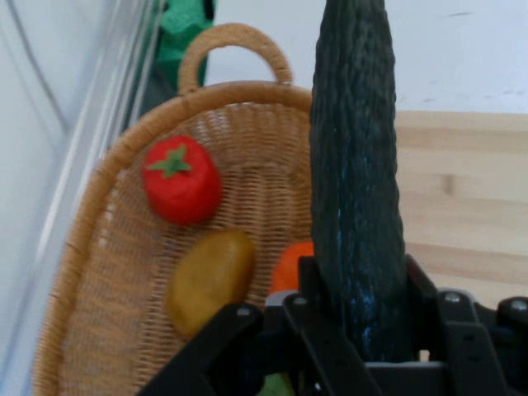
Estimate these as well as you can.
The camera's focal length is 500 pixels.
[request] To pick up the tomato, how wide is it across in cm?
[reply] Something like 6.2 cm.
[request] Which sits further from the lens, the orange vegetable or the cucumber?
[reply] The orange vegetable lies farther out.
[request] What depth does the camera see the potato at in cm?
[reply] It's roughly 37.6 cm from the lens.
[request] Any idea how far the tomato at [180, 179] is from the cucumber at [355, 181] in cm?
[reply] Around 28.2 cm.
